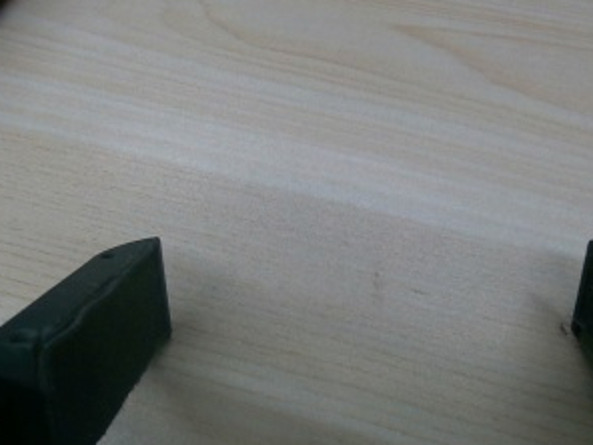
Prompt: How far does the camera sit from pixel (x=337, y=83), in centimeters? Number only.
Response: 13.4

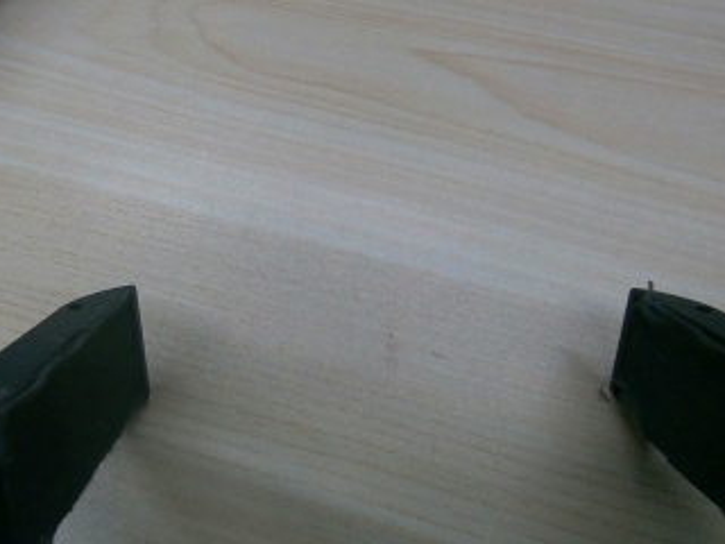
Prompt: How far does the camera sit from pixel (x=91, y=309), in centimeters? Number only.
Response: 7.0

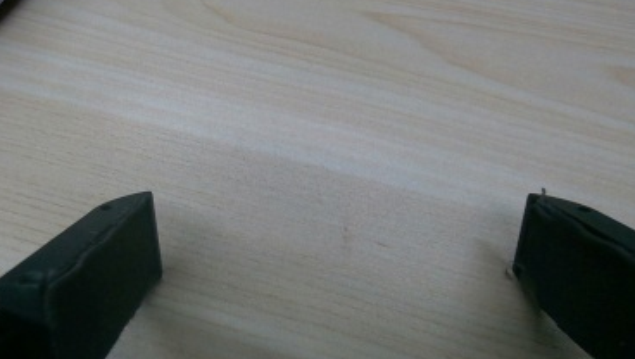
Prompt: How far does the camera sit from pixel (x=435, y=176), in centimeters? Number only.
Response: 11.4

